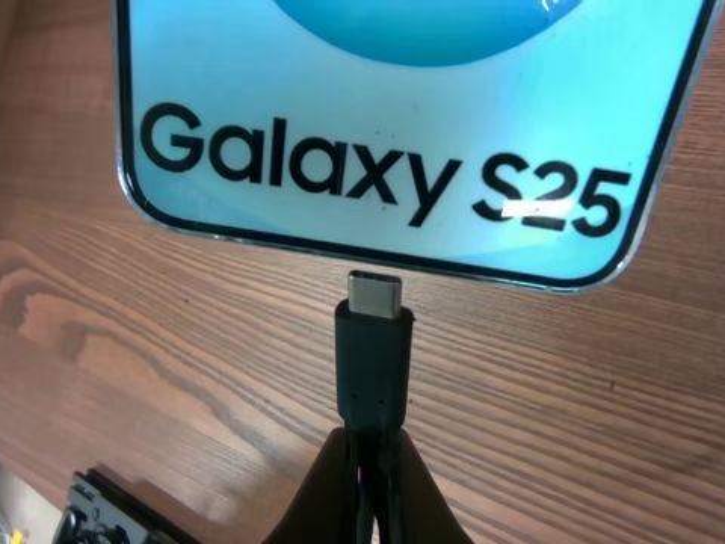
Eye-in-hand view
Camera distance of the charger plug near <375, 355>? I'd estimate 3.4 inches.
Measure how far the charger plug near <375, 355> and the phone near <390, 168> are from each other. Approximately 1.4 inches.
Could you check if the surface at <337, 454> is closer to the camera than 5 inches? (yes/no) Yes.
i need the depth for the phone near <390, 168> Somewhere near 2.4 inches.
